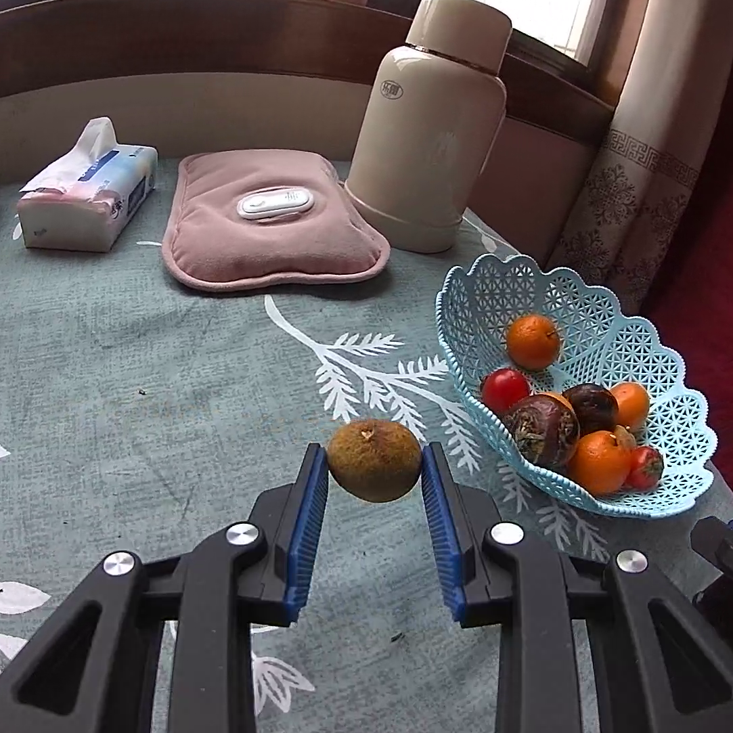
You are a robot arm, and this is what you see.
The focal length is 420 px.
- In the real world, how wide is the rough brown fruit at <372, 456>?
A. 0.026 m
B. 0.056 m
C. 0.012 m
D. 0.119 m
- A.
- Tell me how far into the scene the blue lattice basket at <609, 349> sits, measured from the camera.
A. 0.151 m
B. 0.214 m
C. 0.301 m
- C.
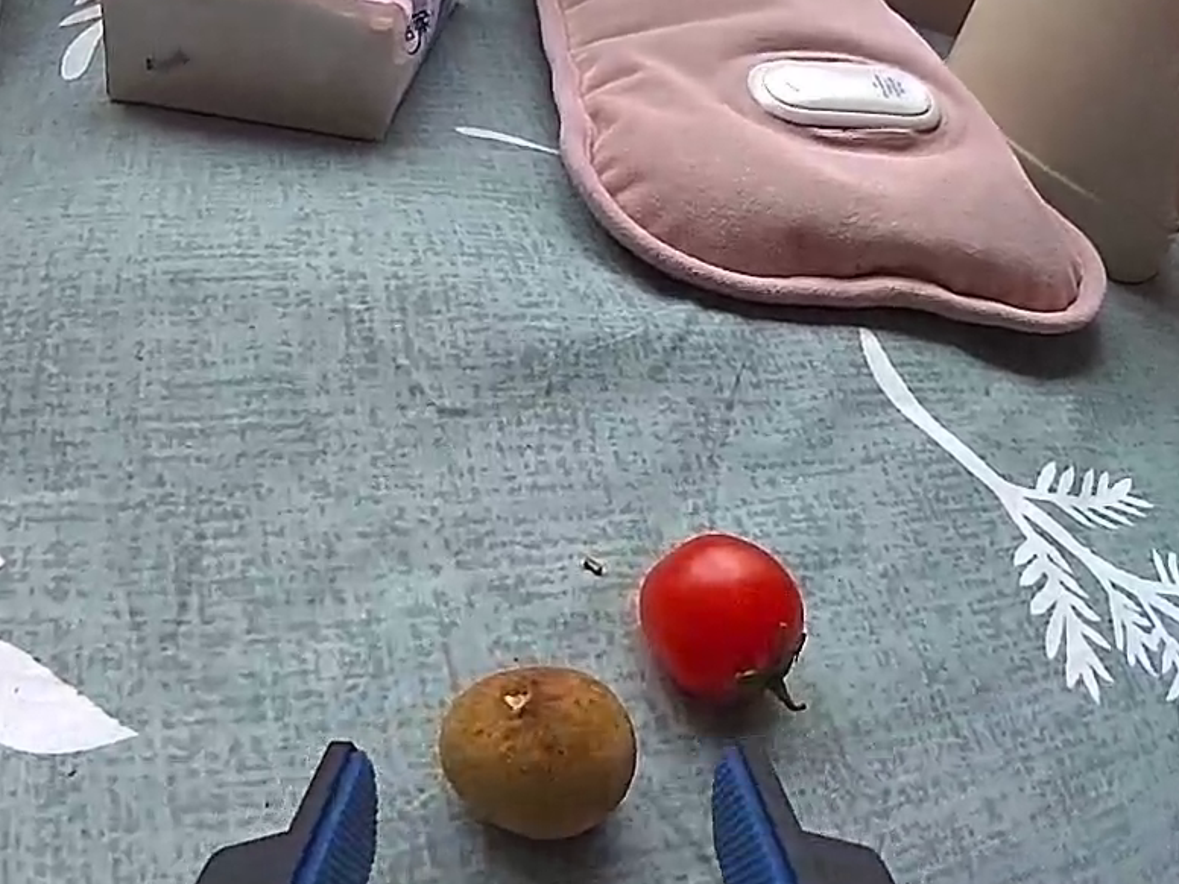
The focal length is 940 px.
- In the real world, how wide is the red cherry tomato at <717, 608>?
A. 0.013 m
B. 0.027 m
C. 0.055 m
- B.
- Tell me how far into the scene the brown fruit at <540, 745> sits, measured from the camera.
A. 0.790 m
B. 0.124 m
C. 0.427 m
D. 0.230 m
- B.
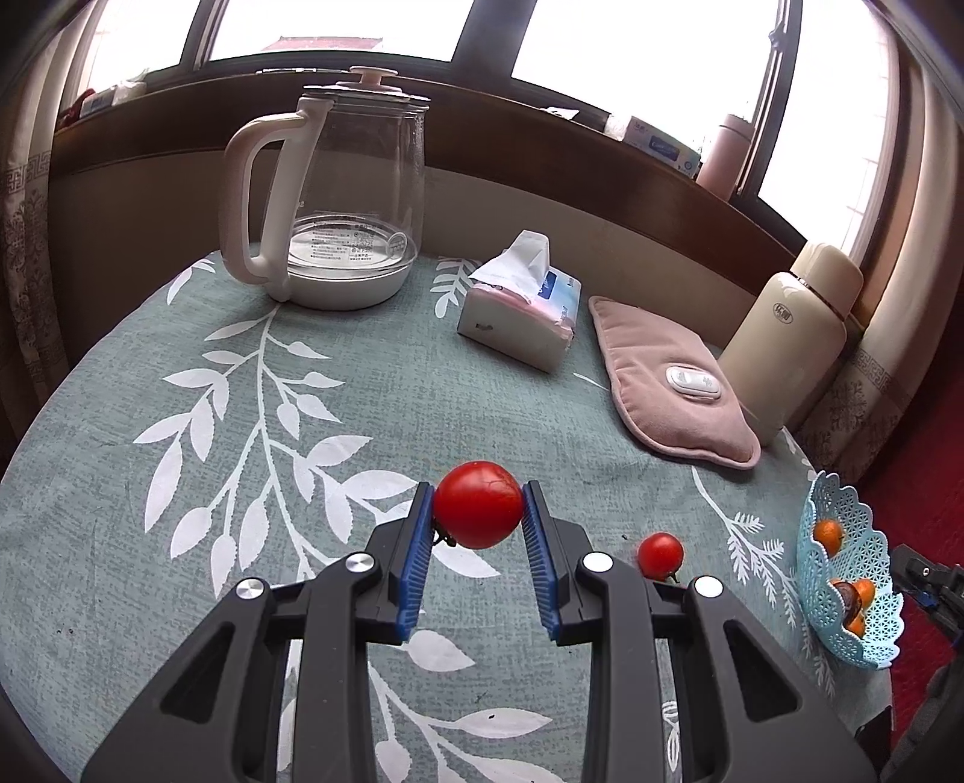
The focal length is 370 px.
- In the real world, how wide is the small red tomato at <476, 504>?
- 0.027 m
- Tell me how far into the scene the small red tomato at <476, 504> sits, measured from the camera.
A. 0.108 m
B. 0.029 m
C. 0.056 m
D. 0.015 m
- A.
